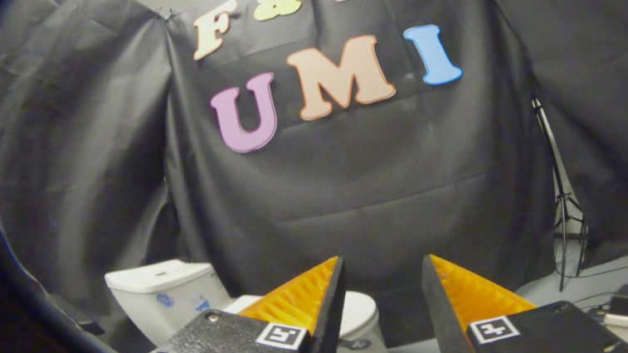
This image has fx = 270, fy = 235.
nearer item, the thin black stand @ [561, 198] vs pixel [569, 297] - pixel [569, 297]
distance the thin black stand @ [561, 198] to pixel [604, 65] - 74 centimetres
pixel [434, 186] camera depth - 83 centimetres
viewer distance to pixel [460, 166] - 81 centimetres
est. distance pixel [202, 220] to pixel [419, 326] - 94 centimetres
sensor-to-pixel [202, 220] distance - 96 centimetres
